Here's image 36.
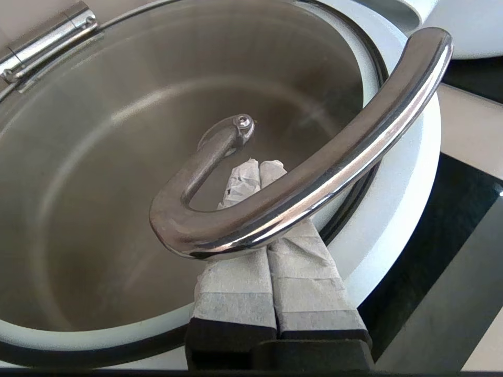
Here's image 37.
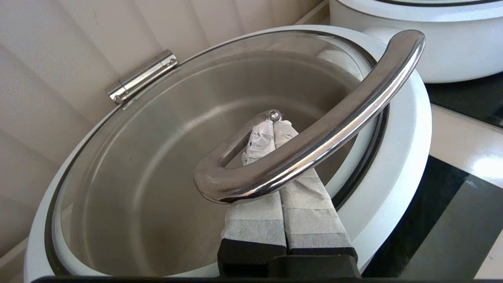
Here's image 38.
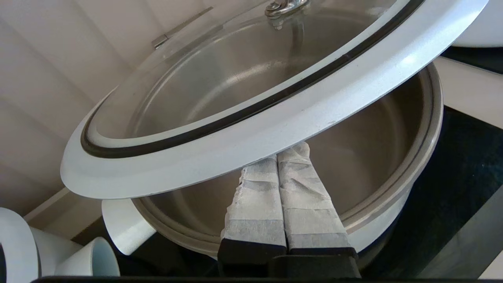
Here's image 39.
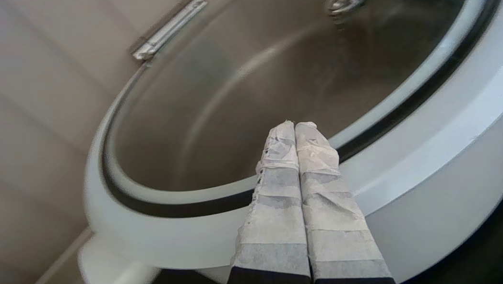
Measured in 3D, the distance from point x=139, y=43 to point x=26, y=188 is 21.8 cm.
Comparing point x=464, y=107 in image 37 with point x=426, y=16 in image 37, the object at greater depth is point x=464, y=107 in image 37.
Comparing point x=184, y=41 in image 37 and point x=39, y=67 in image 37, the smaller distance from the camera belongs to point x=39, y=67 in image 37.
